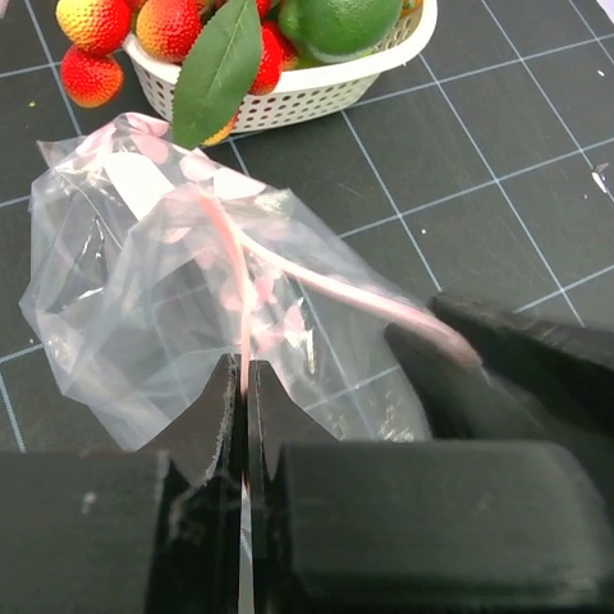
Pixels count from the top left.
In the photo, does the green leaf near (220, 67) sit to the right or to the left of the fingertips?

left

Horizontally, is the gripper on the left of the basket near (288, 108)?

yes

If the camera-carrying gripper advances 6 inches, do the fingertips travel past the point even with the green leaf near (220, 67)?

no

Is advancing the gripper 5.1 inches enough to take its fingertips past the basket near (288, 108)?

no

